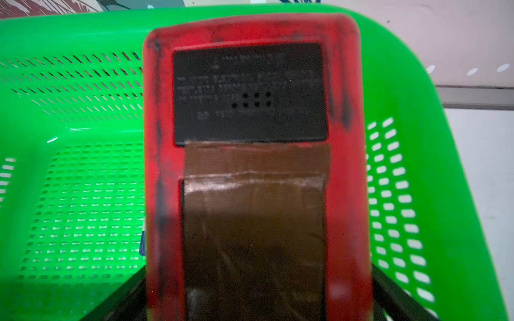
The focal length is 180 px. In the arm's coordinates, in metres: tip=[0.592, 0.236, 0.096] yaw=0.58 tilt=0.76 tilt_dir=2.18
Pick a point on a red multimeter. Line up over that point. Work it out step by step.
Red multimeter: at (293, 56)
Going straight down, the gripper lands at: (260, 243)
Gap right in the picture ~ 0.012 m
Gap up in the picture ~ 0.070 m
Picture right, in the arm's axes = (cos(yaw), sin(yaw)) = (cos(0.58), sin(0.58)) = (0.836, 0.548)
Picture up, in the arm's axes = (-sin(yaw), cos(yaw)) = (-0.548, 0.836)
Move = gap right * picture right + gap up * picture up = 0.012 * (0.836, 0.548) + 0.070 * (-0.548, 0.836) = (-0.028, 0.065) m
Target = tip + move = (0.592, 0.236) + (-0.028, 0.065) = (0.564, 0.301) m
Length of the move = sqrt((-0.028)**2 + 0.065**2) = 0.071 m
Lined up to begin with (within 0.02 m)? 0.071 >= 0.02, so no
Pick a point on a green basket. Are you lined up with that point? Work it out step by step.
Green basket: at (72, 196)
Going straight down, the gripper lands at: (260, 243)
Gap right in the picture ~ -0.190 m
Gap up in the picture ~ 0.038 m
Picture right, in the arm's axes = (cos(yaw), sin(yaw)) = (cos(0.58), sin(0.58)) = (0.836, 0.548)
Picture up, in the arm's axes = (-sin(yaw), cos(yaw)) = (-0.548, 0.836)
Move = gap right * picture right + gap up * picture up = -0.190 * (0.836, 0.548) + 0.038 * (-0.548, 0.836) = (-0.180, -0.072) m
Target = tip + move = (0.592, 0.236) + (-0.180, -0.072) = (0.412, 0.164) m
Length of the move = sqrt((-0.180)**2 + (-0.072)**2) = 0.194 m
Lined up (within 0.02 m)? 0.194 >= 0.02, so no
